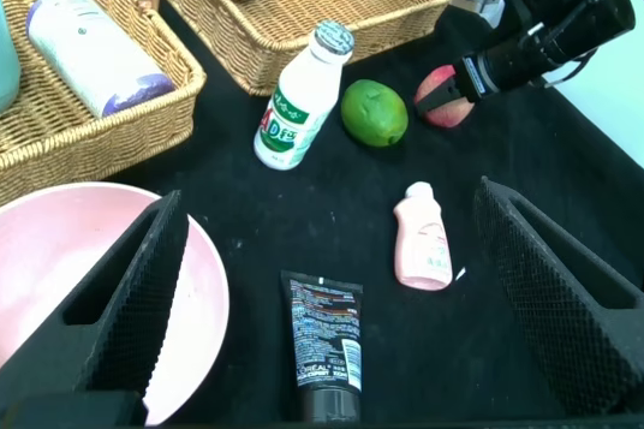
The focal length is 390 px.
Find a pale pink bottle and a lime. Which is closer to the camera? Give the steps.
Pale pink bottle: pixel (422, 255), depth ≈ 35.8 cm
Lime: pixel (374, 112), depth ≈ 40.3 cm
Depths: 35.8 < 40.3
Closer: pale pink bottle
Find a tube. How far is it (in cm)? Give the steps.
Position in the image: (323, 301)
Endpoints: (294, 347), (361, 347)
Apparent size = 361 - 294 = 67 px
True size ≈ 5.1 cm
Distance from the camera = focal length * true size / apparent size = 390 * 5.1 / 67 = 29.7 cm
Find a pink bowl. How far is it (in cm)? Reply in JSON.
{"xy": [11, 267], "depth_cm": 23.1}
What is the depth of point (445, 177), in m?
0.461
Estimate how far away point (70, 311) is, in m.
0.076
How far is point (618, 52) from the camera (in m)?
0.623
